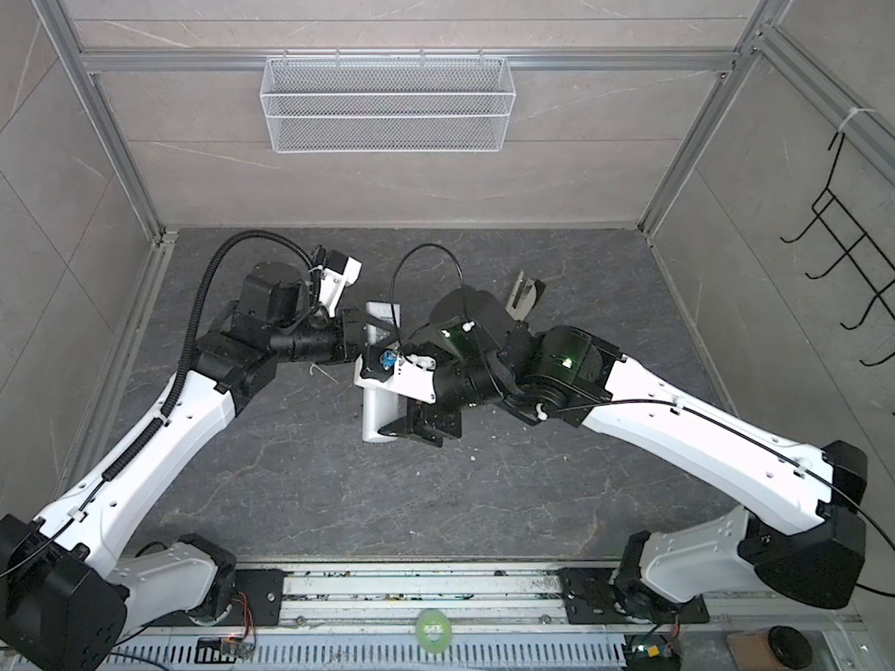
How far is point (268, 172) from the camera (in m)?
1.145
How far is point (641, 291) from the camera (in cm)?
112.2
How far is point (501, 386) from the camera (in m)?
0.500
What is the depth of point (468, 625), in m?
0.732
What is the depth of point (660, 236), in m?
1.255
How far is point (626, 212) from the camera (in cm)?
125.2
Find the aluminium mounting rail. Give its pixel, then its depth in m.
(359, 601), 0.760 m
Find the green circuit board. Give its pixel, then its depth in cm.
(639, 652), 72.3 cm
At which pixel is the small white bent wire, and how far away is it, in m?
(311, 371), 0.988 m
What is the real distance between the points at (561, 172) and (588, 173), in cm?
6.3
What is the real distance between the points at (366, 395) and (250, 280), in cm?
22.9
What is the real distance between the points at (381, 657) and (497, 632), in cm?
16.6
